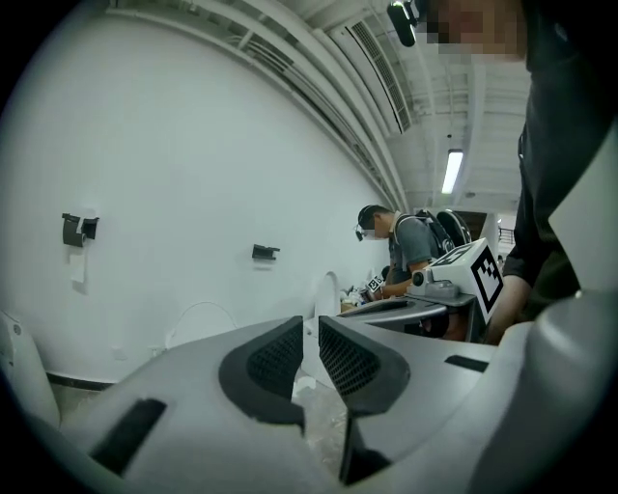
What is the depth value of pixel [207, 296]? around 77 cm
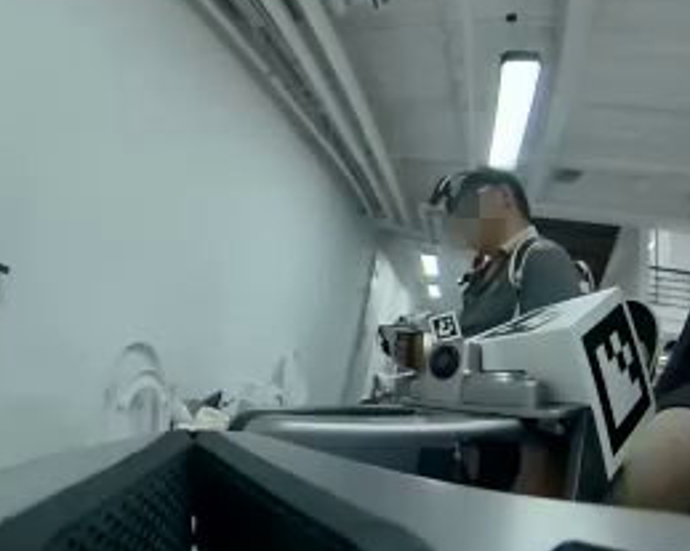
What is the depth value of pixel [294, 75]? around 232 cm
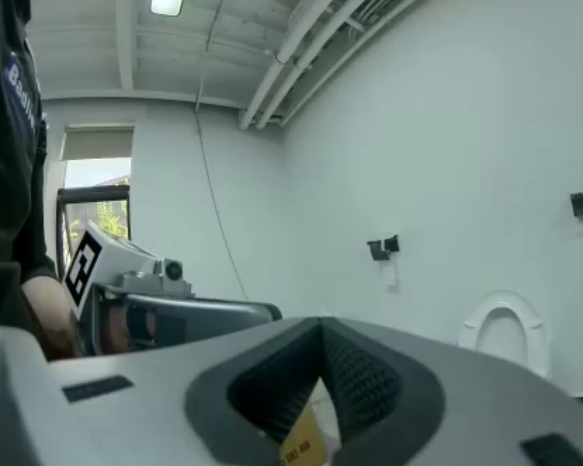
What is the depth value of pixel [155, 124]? around 175 cm
